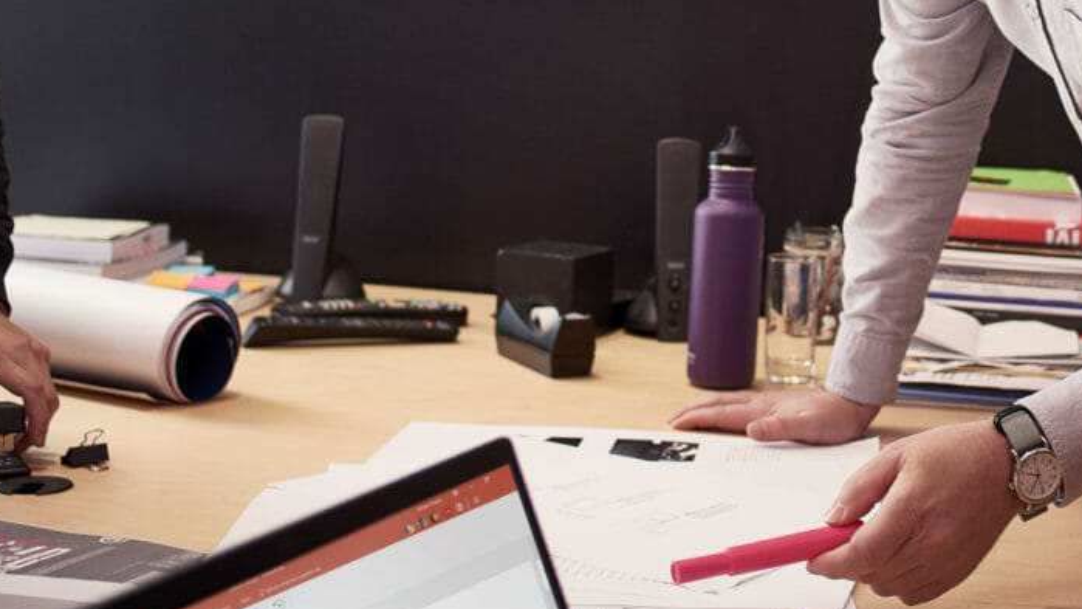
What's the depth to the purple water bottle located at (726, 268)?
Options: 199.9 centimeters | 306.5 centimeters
199.9 centimeters
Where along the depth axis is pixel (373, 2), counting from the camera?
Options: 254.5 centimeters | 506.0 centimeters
254.5 centimeters
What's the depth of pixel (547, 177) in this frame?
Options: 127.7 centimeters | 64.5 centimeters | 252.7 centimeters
252.7 centimeters
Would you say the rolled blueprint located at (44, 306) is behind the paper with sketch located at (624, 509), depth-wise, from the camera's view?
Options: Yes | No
Yes
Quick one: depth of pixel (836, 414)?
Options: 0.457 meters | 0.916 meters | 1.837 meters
1.837 meters
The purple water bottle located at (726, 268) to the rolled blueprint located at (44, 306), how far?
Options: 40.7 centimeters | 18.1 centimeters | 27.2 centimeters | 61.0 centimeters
61.0 centimeters
